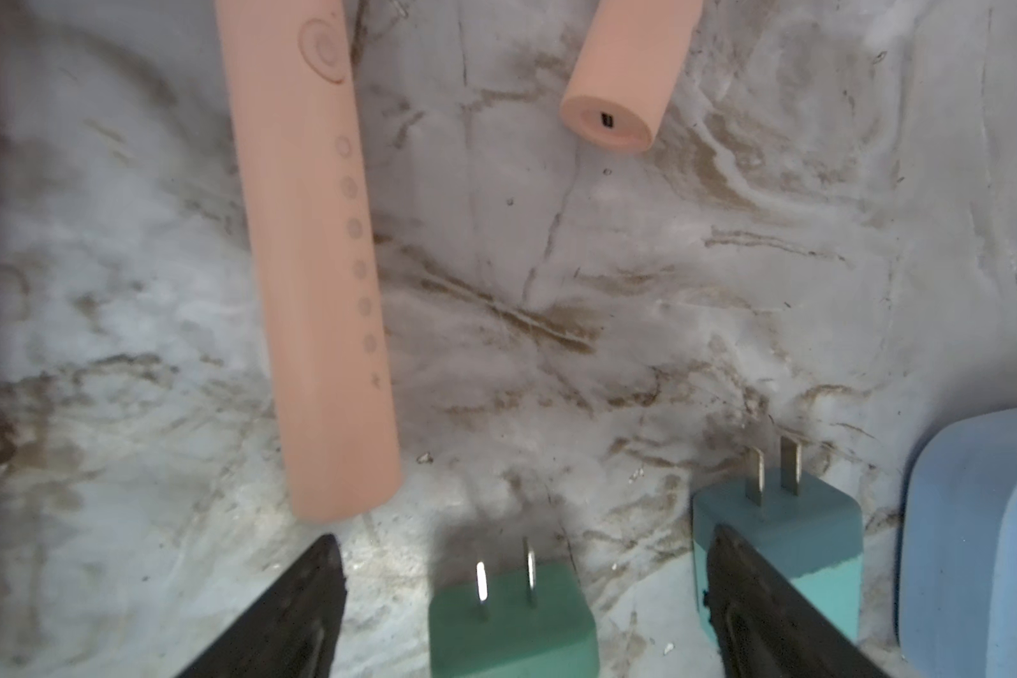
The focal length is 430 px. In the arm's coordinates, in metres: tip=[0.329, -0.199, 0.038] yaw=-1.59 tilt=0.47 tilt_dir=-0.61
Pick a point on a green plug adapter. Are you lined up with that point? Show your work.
Green plug adapter: pixel (511, 626)
Where the gripper would land: (493, 494)
Offset right in the picture ≈ 0.000 m
Offset up in the picture ≈ -0.023 m
Picture right, in the arm's axes = (cos(yaw), sin(yaw)) = (cos(-1.59), sin(-1.59)) = (-0.019, -1.000)
Picture up, in the arm's axes = (-sin(yaw), cos(yaw)) = (1.000, -0.019)
Move = offset right × picture right + offset up × picture up = 0.000 × (-0.019, -1.000) + (-0.023) × (1.000, -0.019) = (-0.023, 0.000) m
Target = tip + move = (0.329, -0.199) + (-0.023, 0.000) = (0.306, -0.199) m
Length of the move = √((-0.023)² + 0.000²) = 0.023 m
Lined up (within 0.02 m)? 0.023 ≥ 0.02, so no
